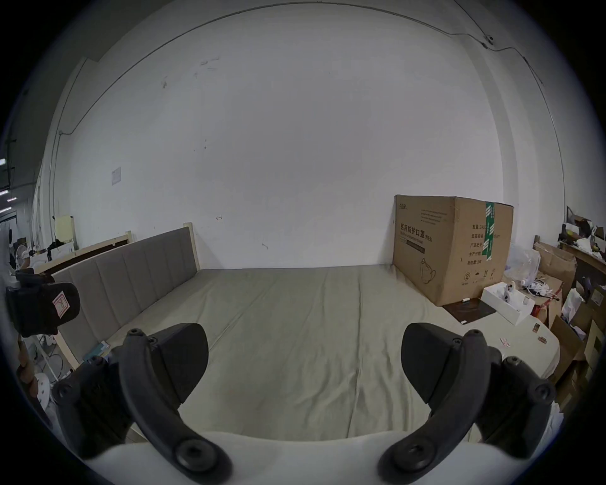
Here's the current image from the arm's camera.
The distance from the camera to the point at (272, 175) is 111.3 cm.
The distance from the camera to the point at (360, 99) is 94.5 cm.
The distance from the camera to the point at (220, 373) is 40.3 cm.
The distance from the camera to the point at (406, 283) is 88.1 cm.
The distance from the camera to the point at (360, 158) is 106.0 cm.
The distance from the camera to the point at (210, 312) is 71.6 cm.
